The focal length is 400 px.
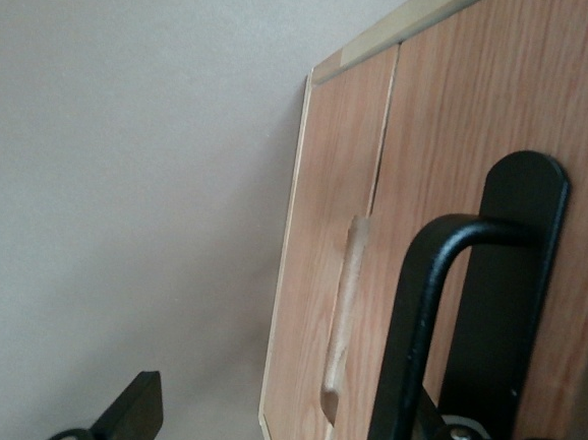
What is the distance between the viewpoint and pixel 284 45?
13.39 inches

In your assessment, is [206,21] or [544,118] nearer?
[544,118]

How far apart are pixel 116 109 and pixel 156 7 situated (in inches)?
3.32

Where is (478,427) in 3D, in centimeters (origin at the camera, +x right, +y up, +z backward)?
(5.6, -6.3, -11.6)

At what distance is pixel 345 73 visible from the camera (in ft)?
0.867

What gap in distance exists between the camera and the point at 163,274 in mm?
344

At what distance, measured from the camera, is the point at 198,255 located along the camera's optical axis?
0.349 meters

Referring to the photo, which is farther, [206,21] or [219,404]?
[219,404]

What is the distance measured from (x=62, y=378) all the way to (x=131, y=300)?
0.289ft

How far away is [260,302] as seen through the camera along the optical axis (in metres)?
0.371

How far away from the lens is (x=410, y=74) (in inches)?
7.30

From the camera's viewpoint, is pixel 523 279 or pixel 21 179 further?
pixel 21 179

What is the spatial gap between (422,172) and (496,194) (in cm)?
4.8

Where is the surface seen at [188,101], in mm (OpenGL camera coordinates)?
(-86, 97, -328)

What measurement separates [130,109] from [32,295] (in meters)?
0.170

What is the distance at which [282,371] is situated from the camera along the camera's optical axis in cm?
32.7

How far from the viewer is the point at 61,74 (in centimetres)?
30.3
